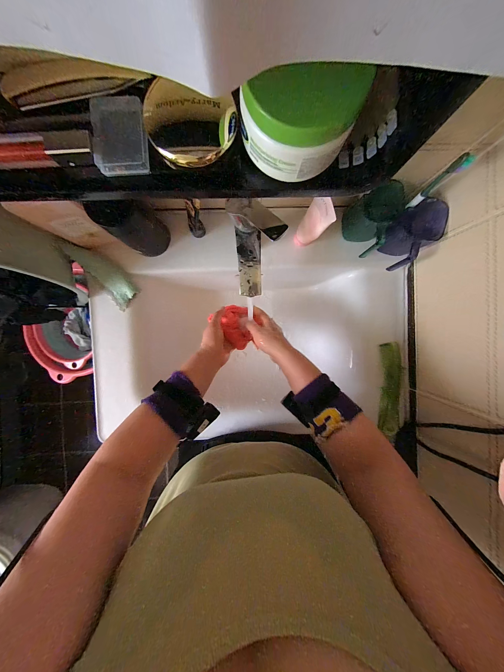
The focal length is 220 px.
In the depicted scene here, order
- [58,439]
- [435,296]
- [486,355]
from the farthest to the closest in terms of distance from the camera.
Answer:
[58,439]
[435,296]
[486,355]

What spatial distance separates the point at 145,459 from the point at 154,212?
412 millimetres

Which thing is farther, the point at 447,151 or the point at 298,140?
the point at 447,151

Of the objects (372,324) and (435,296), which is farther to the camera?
(372,324)

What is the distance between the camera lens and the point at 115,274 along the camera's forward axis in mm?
466

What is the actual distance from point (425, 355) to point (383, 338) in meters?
0.087

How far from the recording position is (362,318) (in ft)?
1.747

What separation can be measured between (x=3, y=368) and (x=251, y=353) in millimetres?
1489

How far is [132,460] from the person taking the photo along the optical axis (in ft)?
0.982

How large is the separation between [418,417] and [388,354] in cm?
14.3

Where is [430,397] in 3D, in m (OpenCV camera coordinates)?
(0.356, 0.123, 0.446)

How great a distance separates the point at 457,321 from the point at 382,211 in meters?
0.240

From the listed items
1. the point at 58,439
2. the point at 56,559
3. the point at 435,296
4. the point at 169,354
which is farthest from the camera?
the point at 58,439

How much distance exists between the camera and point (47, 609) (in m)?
0.170

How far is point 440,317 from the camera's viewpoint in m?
0.423

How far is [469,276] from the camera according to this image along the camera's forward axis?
36.4cm

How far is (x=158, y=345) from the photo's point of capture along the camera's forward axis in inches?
22.08

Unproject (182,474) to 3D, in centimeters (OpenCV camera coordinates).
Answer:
(-12.0, 23.7, 38.4)

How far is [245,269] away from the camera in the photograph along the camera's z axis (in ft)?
1.234

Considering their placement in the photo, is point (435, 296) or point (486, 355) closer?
point (486, 355)

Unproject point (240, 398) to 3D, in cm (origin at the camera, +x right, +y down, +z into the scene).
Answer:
(-2.9, 15.1, 54.5)

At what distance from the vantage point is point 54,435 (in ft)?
5.016

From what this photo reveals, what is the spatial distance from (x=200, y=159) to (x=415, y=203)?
391mm
